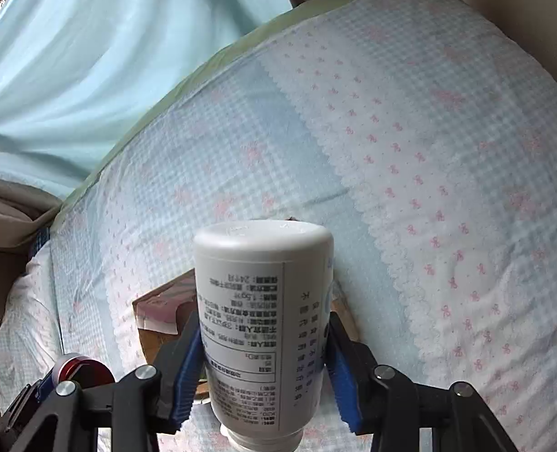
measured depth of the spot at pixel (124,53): 26.1 in
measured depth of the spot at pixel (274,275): 3.2 in
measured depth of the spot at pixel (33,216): 33.3 in
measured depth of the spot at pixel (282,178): 18.1 in
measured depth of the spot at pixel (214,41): 30.3 in
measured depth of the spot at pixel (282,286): 3.3 in
